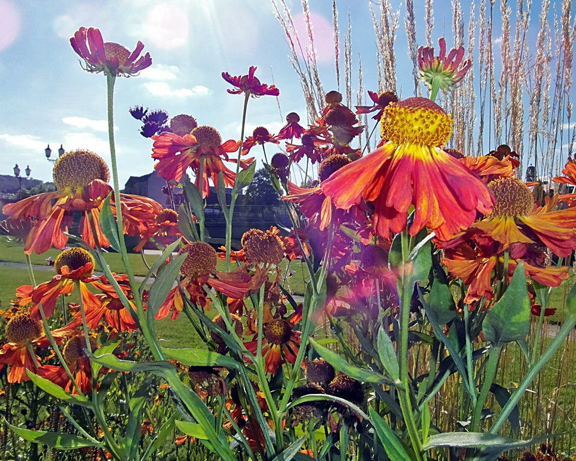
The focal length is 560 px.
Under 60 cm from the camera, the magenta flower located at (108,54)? yes
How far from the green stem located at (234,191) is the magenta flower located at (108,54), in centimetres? 10.1 cm
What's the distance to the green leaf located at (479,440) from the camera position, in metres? 0.208 m
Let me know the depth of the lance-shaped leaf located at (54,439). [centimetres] 29.4 cm
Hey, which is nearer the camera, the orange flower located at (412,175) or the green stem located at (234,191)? the orange flower
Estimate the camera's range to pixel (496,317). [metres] 0.216 m
